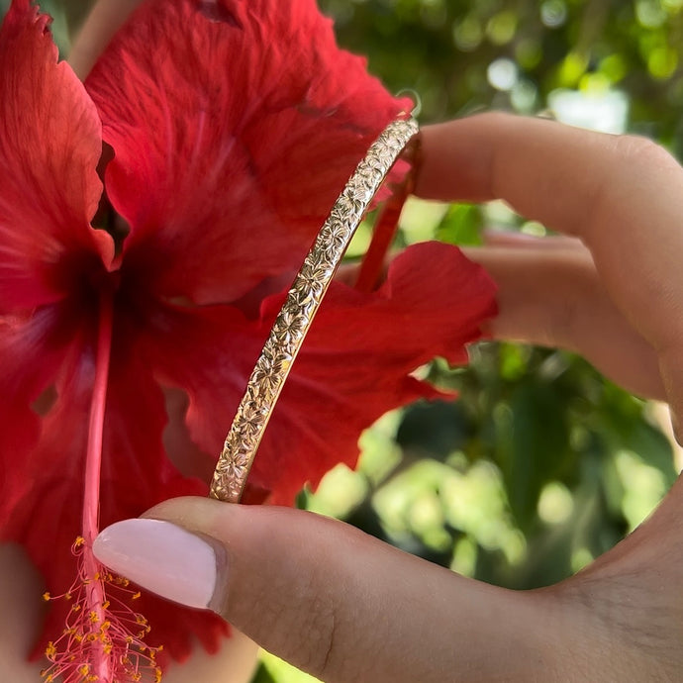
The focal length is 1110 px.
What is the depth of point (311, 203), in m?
0.173
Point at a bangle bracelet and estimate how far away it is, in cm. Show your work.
Location: (304, 311)
Opposite edges: (212, 495), (396, 121)
Size in the image = √((396 - 212)² + (495 - 121)²) = 417 px
Actual size ≈ 5.8 cm
Depth = focal length × actual size / size in the image = 1110 × 5.8 / 417 = 15.4 cm
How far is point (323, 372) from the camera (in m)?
0.182
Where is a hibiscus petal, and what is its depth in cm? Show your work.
Location: (327, 361)
Opposite edges: (187, 421), (493, 296)
Size in the image = √((493 - 187)² + (421 - 296)²) = 331 px
Actual size ≈ 5.4 cm
Depth = focal length × actual size / size in the image = 1110 × 5.4 / 331 = 18.1 cm
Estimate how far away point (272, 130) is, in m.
0.166
